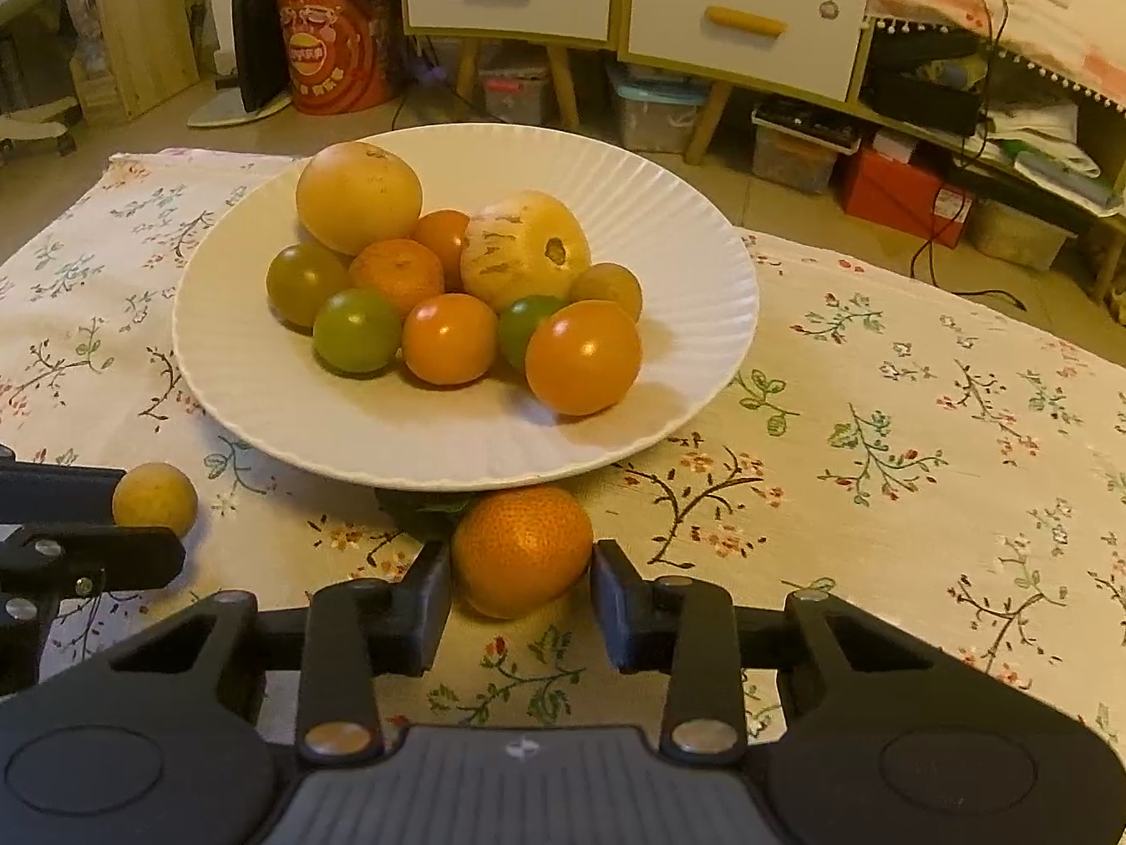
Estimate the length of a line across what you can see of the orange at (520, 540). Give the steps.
Physical size ≈ 2.8 cm
Endpoints: (513, 490), (532, 612)
Apparent size = √((532 - 513)² + (612 - 490)²) = 123 px
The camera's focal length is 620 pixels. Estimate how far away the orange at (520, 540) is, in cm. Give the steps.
Distance = focal length × physical size / apparent size = 620 × 2.8 / 123 = 14.1 cm
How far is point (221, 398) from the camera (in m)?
0.167
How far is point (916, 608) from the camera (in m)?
0.160
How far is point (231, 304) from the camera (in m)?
0.209
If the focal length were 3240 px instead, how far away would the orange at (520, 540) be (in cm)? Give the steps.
Distance = focal length × physical size / apparent size = 3240 × 2.8 / 123 = 73.8 cm
